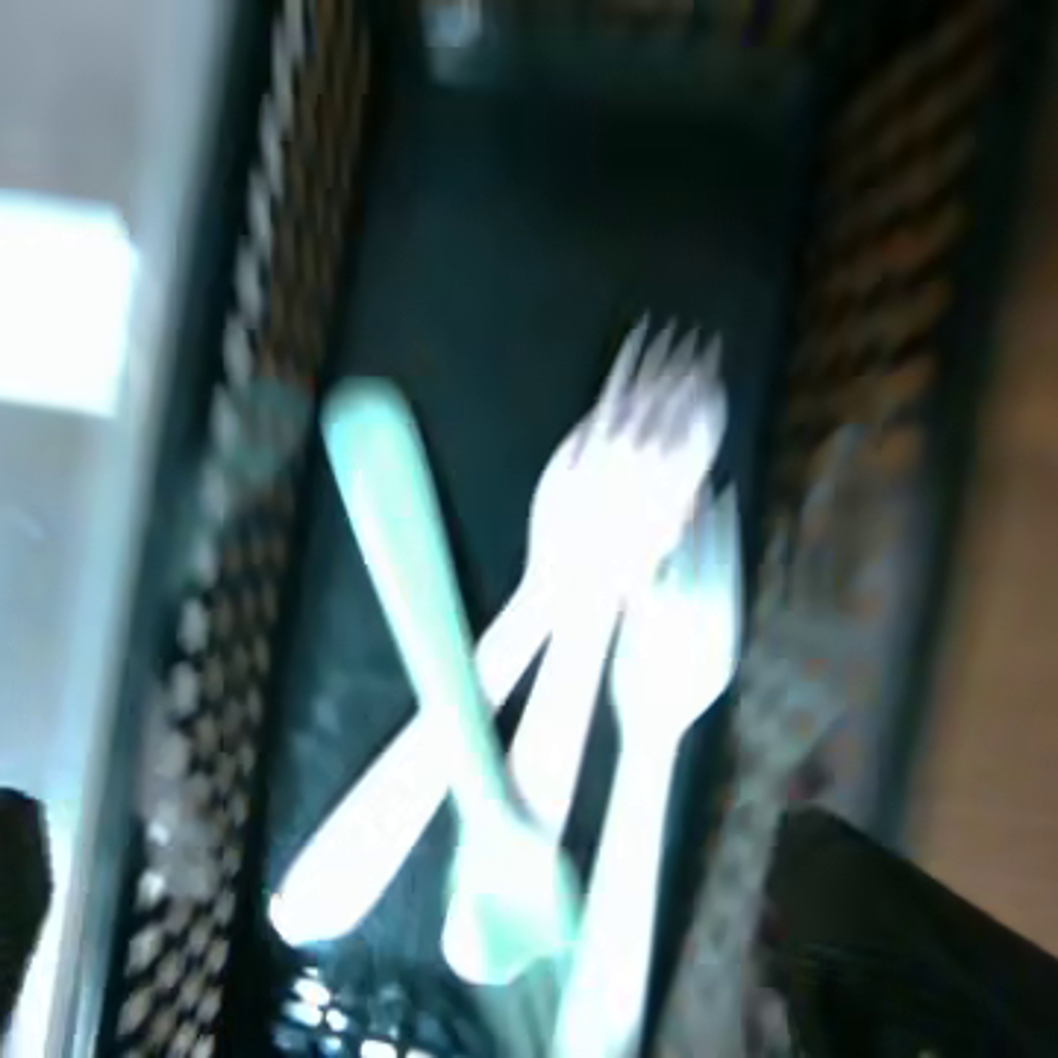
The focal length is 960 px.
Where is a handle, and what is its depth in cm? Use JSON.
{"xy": [374, 454], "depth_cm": 23.6}
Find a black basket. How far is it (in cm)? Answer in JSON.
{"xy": [518, 171], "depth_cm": 23.6}
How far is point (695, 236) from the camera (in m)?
0.231
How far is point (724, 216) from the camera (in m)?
0.230
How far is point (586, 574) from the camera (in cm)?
22.2
